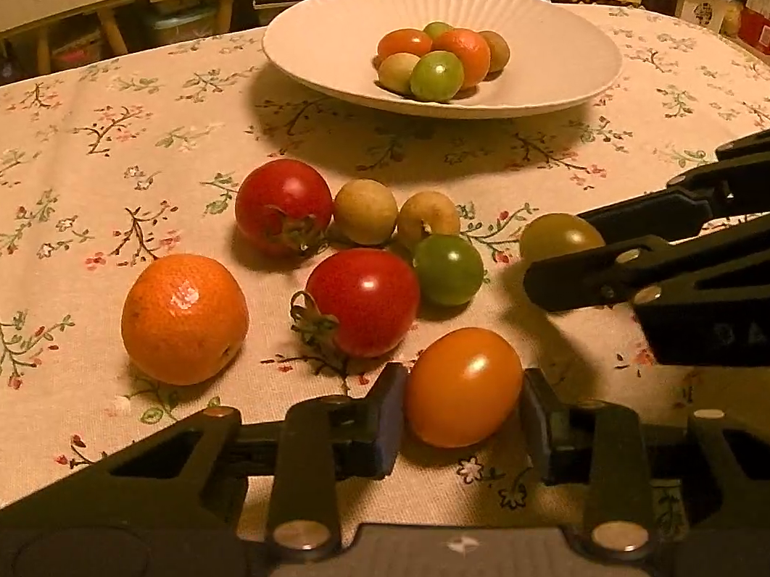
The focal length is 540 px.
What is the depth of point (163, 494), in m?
0.061
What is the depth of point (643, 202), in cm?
17.9
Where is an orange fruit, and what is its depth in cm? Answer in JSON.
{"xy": [186, 313], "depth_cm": 14.4}
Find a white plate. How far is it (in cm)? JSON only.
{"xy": [323, 41], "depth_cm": 31.0}
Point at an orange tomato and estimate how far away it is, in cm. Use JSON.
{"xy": [464, 384], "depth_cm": 14.3}
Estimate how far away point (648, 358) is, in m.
0.185
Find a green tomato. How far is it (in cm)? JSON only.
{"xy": [448, 266], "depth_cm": 18.7}
